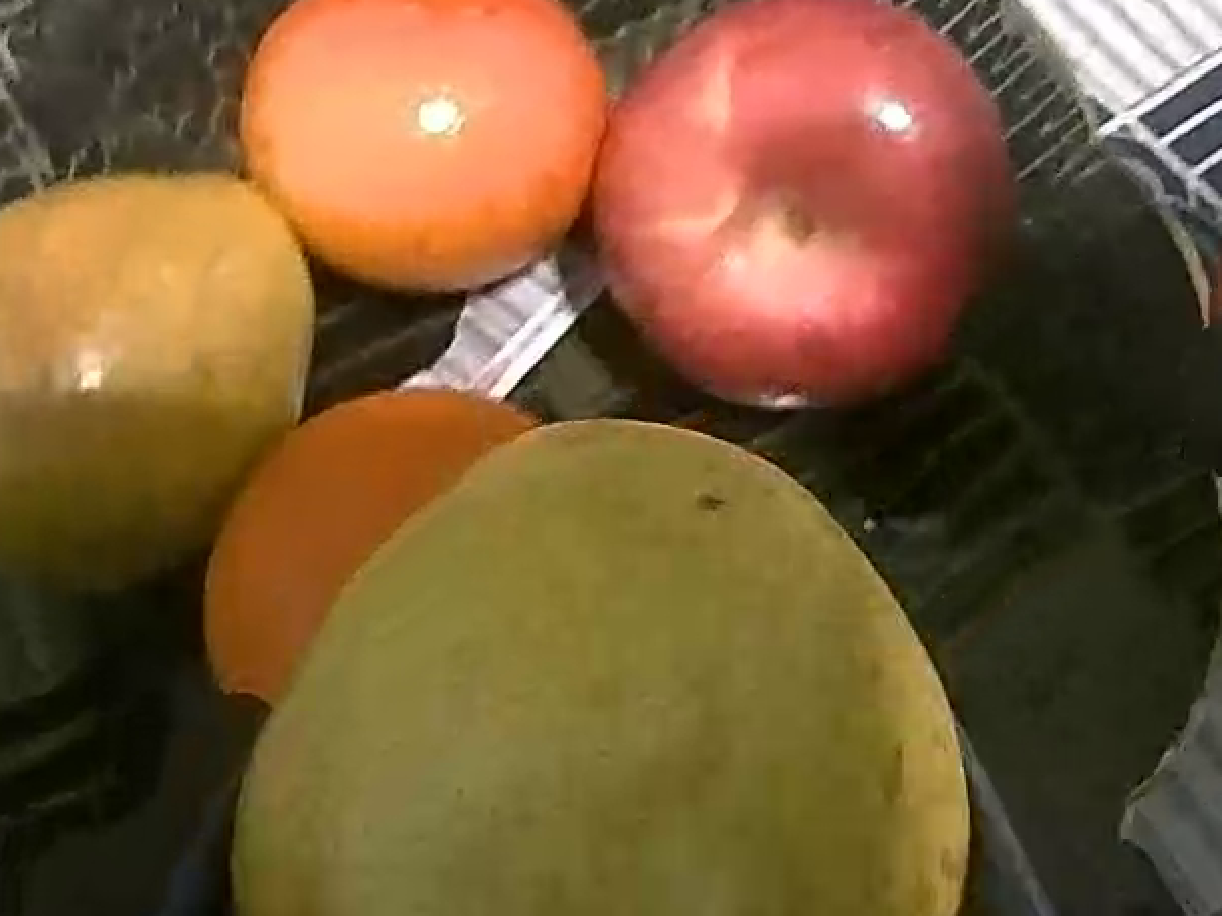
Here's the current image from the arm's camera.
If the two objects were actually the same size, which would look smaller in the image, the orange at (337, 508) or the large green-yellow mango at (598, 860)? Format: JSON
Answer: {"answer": "the orange"}
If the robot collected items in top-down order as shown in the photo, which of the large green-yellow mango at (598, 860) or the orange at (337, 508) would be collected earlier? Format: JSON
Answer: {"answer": "the orange"}
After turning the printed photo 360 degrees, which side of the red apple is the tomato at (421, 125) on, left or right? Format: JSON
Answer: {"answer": "left"}
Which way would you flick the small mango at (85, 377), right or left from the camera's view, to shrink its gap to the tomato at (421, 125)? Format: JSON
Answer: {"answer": "right"}
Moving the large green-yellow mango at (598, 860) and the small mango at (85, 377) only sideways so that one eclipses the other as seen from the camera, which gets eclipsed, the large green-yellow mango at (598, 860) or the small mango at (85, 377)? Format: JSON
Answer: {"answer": "the small mango"}
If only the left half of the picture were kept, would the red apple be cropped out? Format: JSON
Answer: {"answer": "yes"}
